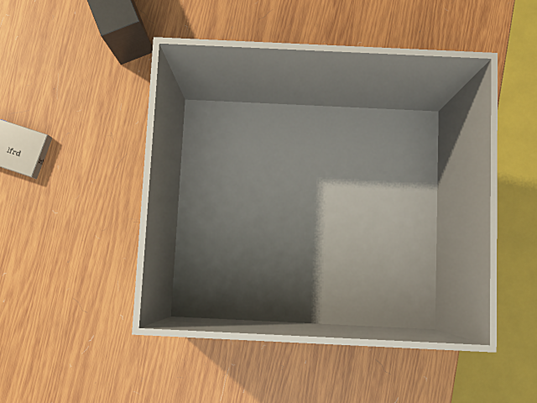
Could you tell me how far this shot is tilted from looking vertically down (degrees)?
7 degrees.

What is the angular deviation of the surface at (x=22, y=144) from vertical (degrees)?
90 degrees.

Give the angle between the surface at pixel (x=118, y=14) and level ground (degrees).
0 degrees.

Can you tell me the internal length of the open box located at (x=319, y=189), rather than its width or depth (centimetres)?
31.4 cm.

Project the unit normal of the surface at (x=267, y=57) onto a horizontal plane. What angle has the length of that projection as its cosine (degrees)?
0 degrees.

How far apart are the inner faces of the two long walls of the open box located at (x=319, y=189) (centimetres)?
26.6 cm.

